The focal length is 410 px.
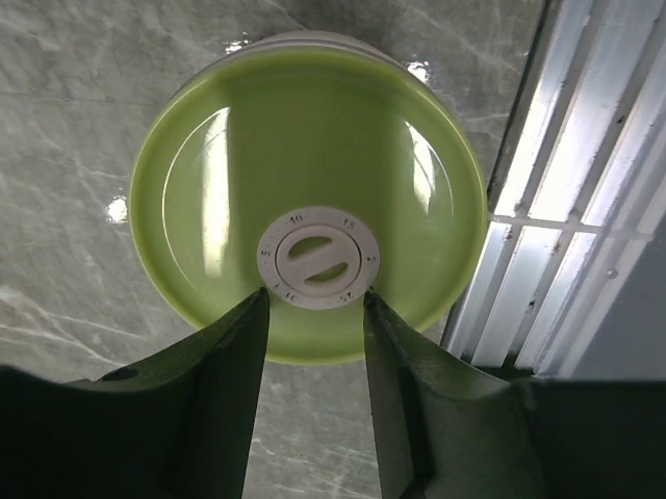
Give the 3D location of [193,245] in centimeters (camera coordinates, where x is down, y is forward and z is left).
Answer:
(-0.2, 13.7, 4.6)

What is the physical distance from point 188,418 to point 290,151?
7.9 centimetres

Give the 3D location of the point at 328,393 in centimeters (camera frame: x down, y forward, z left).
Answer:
(9.9, 28.3, 0.2)

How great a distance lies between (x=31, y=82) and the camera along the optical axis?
0.572 feet

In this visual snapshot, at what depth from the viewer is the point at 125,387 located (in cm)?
6.2

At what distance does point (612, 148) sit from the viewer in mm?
191

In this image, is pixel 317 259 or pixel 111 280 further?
pixel 111 280

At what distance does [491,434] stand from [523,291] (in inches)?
8.59

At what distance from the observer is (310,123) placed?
117 millimetres

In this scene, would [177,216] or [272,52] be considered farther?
[177,216]

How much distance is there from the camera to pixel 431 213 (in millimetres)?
132

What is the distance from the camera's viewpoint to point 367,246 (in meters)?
0.14

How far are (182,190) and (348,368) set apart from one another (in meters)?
0.18

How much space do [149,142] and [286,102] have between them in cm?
4.1

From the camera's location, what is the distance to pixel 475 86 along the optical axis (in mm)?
177

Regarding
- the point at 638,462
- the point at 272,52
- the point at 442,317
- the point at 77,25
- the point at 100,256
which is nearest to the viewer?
the point at 638,462

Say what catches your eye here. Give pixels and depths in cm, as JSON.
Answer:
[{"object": "green lid", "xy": [311, 156], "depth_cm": 12.2}, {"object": "aluminium rail", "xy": [552, 209], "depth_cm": 20.8}]

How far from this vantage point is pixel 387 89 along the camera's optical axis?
0.11 m
